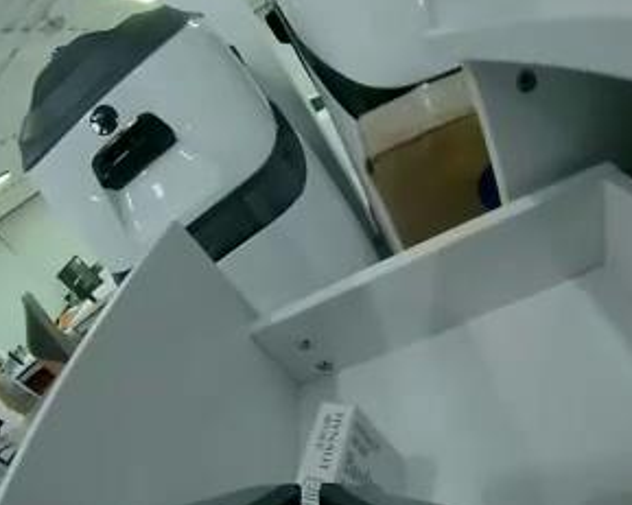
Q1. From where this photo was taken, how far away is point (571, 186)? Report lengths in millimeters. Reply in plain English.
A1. Relative to the camera, point (571, 186) sits at a depth of 194 millimeters.

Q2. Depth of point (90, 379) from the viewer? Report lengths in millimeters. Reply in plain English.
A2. From the viewpoint of this photo, point (90, 379) is 118 millimeters away.

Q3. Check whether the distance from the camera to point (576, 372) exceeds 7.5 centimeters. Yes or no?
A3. Yes

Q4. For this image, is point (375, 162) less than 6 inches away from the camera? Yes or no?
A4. No

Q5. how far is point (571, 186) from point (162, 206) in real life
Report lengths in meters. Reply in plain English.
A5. The distance separating point (162, 206) and point (571, 186) is roughly 0.607 meters.

